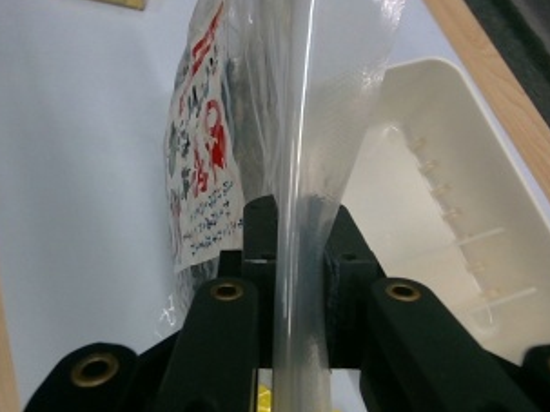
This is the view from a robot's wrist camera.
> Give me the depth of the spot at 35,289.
12.2 in
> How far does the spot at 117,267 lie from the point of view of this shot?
12.7 in
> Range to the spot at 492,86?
18.1 in
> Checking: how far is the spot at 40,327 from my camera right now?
11.8 in
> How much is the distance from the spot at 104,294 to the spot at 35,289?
2.2 in
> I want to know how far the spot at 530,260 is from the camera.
11.7 in
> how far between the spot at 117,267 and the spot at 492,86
17.6 in
